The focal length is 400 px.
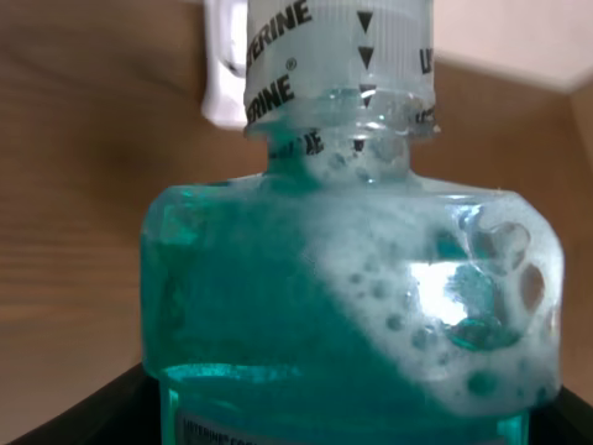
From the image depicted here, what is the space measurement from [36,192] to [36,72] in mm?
114

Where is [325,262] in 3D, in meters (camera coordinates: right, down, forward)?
(0.004, 0.006, 0.060)

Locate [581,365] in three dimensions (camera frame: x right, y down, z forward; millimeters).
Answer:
(468, 235, 617)

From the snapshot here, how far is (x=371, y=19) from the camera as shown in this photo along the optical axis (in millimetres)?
73

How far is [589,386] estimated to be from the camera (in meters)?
0.61

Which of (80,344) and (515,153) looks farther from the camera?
(515,153)

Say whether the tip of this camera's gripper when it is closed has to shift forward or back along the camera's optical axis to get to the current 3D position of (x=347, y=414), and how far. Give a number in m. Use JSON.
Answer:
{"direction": "back", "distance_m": 0.038}

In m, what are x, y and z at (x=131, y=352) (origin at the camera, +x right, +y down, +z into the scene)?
(-0.140, 0.111, 0.353)

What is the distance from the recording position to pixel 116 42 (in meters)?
0.42

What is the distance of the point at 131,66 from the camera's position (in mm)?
420

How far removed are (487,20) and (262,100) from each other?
63.5 centimetres

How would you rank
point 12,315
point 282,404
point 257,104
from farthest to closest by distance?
point 12,315 → point 257,104 → point 282,404

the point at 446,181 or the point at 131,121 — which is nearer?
the point at 131,121

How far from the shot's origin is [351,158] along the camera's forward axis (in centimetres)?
7.3

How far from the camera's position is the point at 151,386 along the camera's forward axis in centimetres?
7.8

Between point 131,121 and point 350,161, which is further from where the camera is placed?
point 131,121

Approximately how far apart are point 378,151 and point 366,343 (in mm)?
35

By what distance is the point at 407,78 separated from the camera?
7.3 cm

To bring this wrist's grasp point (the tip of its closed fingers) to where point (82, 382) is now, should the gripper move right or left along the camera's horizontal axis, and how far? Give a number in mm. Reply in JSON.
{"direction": "left", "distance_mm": 177}

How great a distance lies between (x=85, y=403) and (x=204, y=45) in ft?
1.52

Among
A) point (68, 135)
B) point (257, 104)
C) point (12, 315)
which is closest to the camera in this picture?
point (257, 104)

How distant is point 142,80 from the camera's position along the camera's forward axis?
421 mm

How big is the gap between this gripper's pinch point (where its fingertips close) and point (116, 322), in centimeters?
30.9

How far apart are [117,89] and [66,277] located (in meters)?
0.19

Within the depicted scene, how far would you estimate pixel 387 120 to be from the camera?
0.238 ft

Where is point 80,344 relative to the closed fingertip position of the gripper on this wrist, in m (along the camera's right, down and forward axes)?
(-0.181, 0.065, 0.245)

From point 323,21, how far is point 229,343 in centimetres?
5.9
